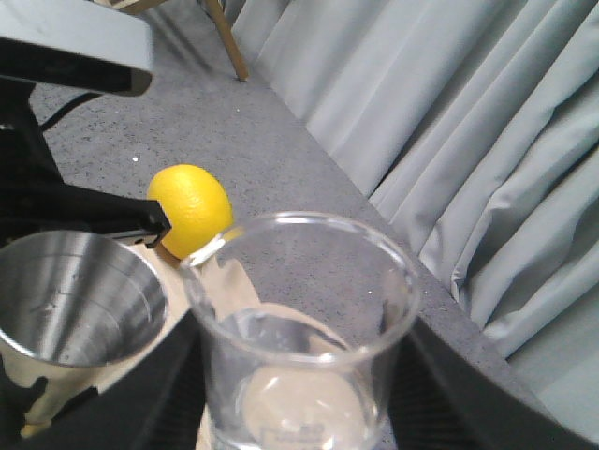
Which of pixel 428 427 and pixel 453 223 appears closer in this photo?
pixel 428 427

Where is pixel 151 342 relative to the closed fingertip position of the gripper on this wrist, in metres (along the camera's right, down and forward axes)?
(-0.043, 0.004, 0.011)

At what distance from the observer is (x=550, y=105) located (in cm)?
50.7

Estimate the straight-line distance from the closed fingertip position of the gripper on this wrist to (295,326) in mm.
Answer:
13

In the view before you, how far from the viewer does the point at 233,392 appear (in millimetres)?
94

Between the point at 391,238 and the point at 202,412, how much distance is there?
1.877 ft

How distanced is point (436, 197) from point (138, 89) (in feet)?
1.70

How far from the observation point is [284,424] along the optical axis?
0.309 feet

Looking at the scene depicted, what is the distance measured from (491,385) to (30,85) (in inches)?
7.15

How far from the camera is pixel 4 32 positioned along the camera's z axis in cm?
13.0

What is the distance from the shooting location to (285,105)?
0.84 metres

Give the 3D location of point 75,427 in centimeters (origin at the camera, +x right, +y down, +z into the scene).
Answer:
(-3.3, 3.0, 6.6)

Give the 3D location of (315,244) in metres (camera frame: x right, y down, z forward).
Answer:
(0.003, 0.008, 0.120)

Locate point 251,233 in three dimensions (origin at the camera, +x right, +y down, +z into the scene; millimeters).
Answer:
(-13, 5, 115)

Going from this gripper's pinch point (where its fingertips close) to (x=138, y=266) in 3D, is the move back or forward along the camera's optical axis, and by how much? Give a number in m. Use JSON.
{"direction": "forward", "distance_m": 0.022}

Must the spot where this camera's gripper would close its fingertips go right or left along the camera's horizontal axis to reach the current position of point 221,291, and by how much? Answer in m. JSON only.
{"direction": "left", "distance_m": 0.021}

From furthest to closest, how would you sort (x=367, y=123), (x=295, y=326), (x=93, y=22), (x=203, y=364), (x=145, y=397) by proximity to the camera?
1. (x=367, y=123)
2. (x=93, y=22)
3. (x=295, y=326)
4. (x=203, y=364)
5. (x=145, y=397)

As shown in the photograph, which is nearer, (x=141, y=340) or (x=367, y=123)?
(x=141, y=340)

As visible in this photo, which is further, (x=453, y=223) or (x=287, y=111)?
(x=287, y=111)

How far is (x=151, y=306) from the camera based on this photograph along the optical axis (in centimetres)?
13.7

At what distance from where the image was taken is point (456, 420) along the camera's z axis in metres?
0.07

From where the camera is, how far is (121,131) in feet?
1.67

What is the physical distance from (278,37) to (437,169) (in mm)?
414

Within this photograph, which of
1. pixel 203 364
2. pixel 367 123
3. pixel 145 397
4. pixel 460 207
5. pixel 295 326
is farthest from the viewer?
pixel 367 123

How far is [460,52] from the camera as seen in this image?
62.0cm

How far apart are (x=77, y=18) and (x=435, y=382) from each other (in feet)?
0.48

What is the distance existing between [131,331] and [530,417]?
4.26 inches
